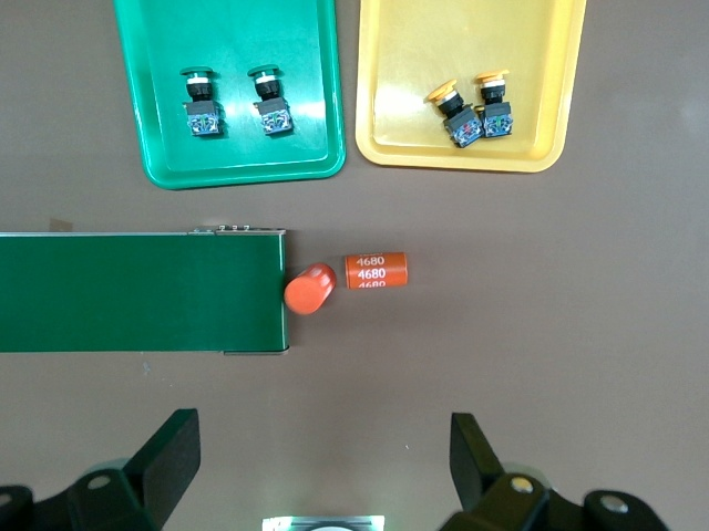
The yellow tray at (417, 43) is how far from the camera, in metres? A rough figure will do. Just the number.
0.53

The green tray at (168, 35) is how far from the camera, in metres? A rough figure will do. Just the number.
0.52

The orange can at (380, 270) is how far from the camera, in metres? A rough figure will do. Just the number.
0.56

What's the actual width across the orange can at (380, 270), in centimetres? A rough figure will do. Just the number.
4

